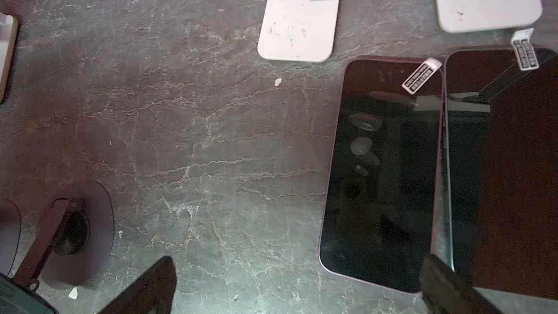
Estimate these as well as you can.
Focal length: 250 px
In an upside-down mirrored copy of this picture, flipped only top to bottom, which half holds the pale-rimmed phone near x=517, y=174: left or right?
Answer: Right
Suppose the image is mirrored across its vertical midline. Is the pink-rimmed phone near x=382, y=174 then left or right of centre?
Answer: Left
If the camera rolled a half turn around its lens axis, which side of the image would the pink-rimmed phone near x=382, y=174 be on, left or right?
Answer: Left
